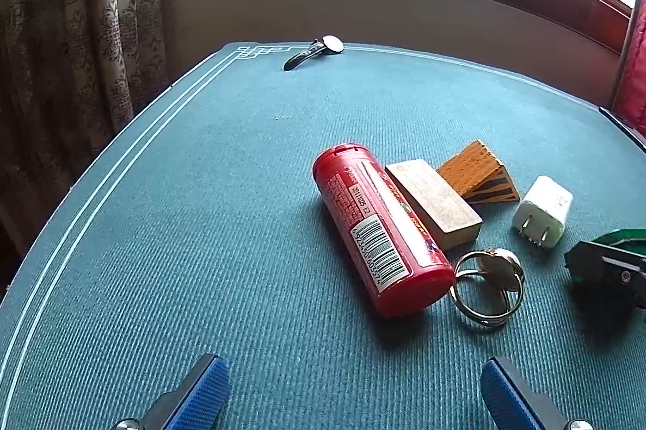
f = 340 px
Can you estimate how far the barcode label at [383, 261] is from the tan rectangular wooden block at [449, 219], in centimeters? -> Approximately 5.3 centimeters.
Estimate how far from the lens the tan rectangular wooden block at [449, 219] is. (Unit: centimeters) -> It's 15.8 centimeters away.
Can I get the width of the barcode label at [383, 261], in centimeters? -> Somewhere near 1.3 centimeters.
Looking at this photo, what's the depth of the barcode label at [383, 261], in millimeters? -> It's roughly 125 millimeters from the lens.
